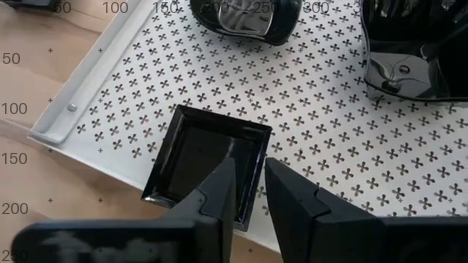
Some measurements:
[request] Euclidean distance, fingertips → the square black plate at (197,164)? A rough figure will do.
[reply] 0.05 metres
